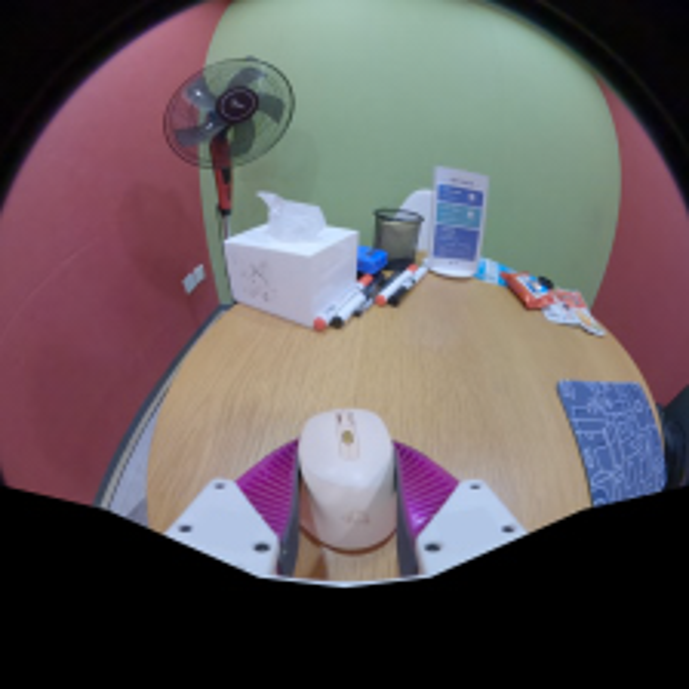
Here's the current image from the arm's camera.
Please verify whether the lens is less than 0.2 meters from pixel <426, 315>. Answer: No.
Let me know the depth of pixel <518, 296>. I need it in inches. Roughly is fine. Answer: Estimated at 17 inches.
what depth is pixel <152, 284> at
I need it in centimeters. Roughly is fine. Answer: Roughly 97 centimeters from the viewpoint.
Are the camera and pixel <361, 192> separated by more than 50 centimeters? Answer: Yes.
